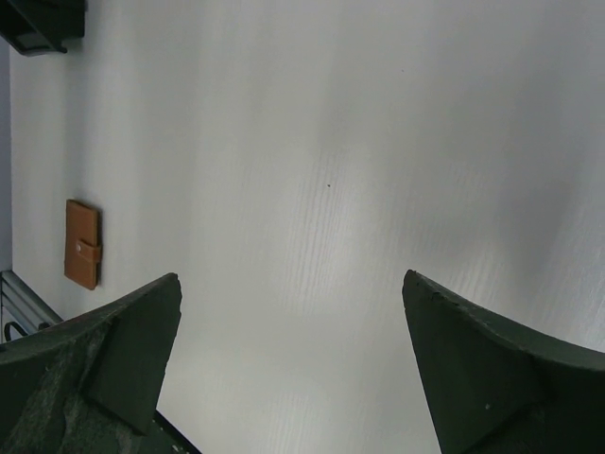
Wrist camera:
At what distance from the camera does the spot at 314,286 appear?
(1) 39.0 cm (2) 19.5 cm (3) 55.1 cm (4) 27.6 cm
4
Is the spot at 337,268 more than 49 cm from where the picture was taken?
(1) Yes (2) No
2
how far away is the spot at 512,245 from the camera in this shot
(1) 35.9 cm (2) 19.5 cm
2
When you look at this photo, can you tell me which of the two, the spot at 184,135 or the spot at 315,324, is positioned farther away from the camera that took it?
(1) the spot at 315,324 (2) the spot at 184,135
2
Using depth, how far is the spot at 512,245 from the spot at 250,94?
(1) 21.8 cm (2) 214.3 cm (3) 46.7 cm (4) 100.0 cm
1
